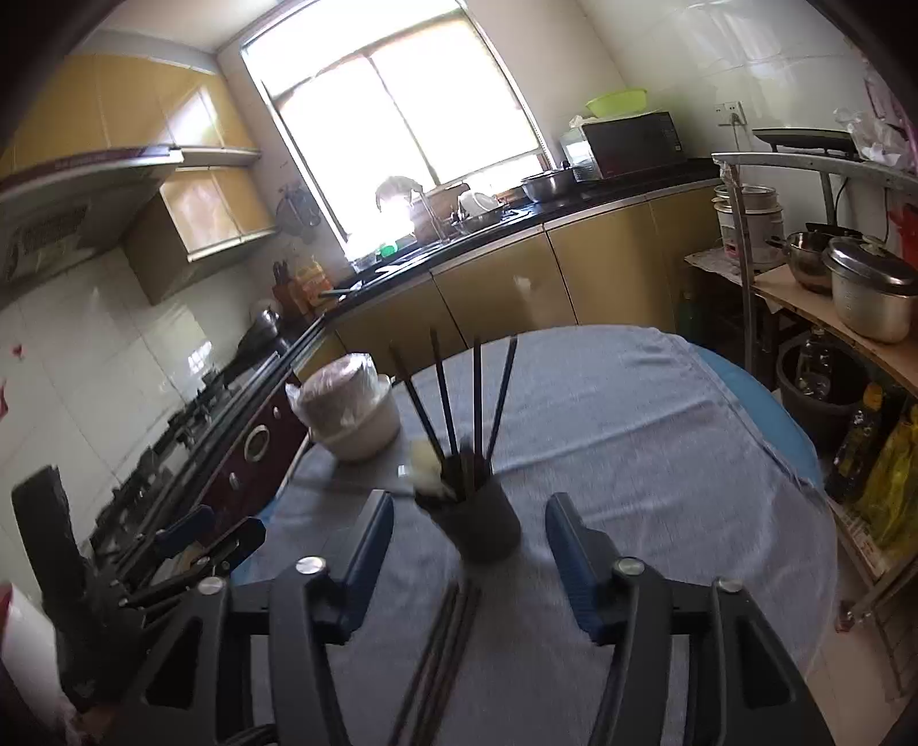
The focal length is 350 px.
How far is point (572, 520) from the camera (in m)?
0.099
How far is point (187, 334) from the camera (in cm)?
112.4
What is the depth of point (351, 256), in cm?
166.8
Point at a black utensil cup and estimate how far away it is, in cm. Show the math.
Pixel: (479, 524)
Edges: (446, 535), (506, 498)
Span in the image = √((506 − 446)² + (535 − 498)²) = 70 px
Physical span ≈ 6.9 cm
Depth = focal length × physical span / span in the image = 350 × 6.9 / 70 = 34.5 cm
